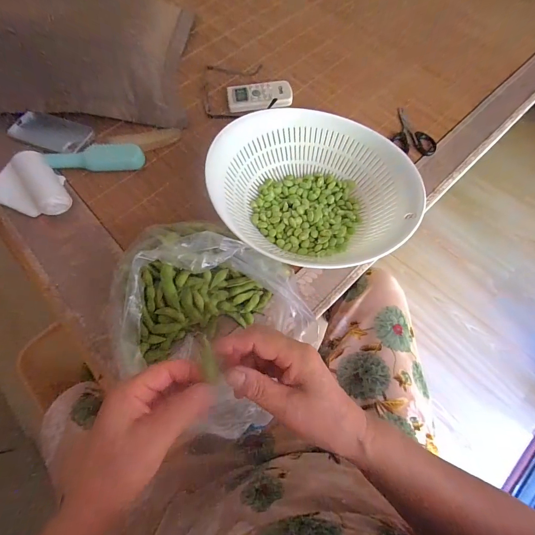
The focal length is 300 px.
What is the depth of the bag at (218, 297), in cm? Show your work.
Edges: (140, 237), (317, 348)
Actual span ≈ 26.4 cm
Span in pixels = √((317 − 140)² + (348 − 237)²) = 209 px
Distance = focal length × actual span ÷ span in pixels = 300 × 26.4 ÷ 209 = 37.9 cm
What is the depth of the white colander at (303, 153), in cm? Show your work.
Edges: (205, 186), (425, 186)
Actual span ≈ 32.4 cm
Span in pixels = 425 − 205 = 220 px
Distance = focal length × actual span ÷ span in pixels = 300 × 32.4 ÷ 220 = 44.2 cm
